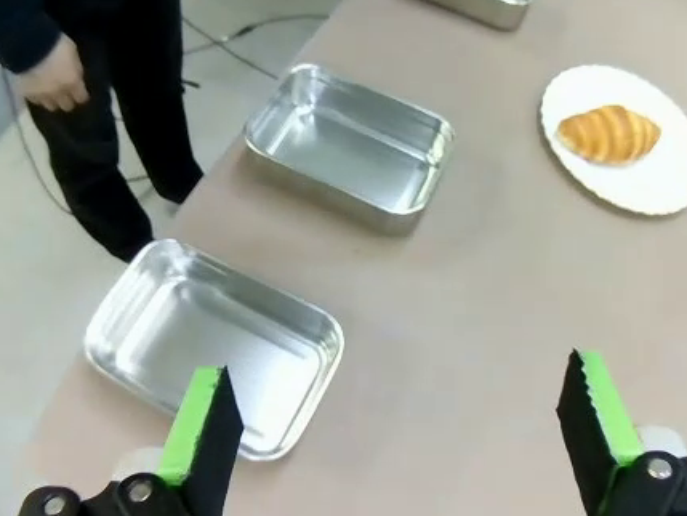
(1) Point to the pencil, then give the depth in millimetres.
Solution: pencil not found
(2) Estimate the camera's range to the end container at [213, 340]. Report lengths in millimetres.
Solution: 490
(3) Locate the bread with one point.
Solution: [610, 133]
